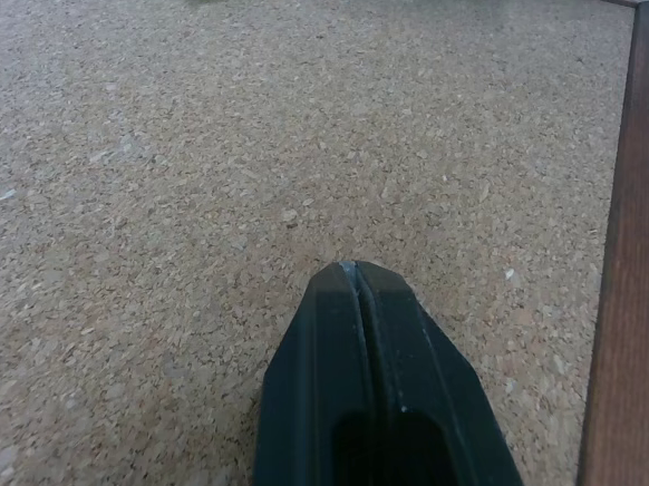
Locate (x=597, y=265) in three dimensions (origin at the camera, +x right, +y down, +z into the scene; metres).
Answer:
(0.069, 0.006, 0.112)

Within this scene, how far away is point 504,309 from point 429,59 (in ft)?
0.359

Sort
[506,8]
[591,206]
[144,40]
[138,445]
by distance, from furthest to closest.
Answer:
[506,8] > [144,40] > [591,206] > [138,445]

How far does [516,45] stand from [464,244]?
114 millimetres

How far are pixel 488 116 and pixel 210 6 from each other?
0.417 feet

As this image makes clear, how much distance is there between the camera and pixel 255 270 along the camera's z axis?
0.346 ft

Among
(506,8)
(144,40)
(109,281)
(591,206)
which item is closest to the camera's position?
(109,281)

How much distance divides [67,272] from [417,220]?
0.289ft

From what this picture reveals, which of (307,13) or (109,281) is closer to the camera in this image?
(109,281)

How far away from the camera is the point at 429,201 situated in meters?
0.123

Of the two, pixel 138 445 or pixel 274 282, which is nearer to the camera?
pixel 138 445

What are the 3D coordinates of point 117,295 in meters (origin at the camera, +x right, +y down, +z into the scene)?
(-0.047, 0.012, 0.099)

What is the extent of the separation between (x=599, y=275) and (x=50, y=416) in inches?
4.98

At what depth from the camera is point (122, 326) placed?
0.094 meters

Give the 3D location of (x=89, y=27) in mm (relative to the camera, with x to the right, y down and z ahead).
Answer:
(-94, -87, 171)

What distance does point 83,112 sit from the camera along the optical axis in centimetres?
13.8

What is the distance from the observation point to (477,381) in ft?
0.222

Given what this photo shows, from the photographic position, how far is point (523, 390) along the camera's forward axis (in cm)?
9.1

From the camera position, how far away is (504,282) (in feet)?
0.353

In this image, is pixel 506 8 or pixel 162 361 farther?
pixel 506 8

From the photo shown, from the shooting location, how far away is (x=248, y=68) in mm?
159

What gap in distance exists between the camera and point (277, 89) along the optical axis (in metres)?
0.151

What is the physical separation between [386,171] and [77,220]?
0.085 meters
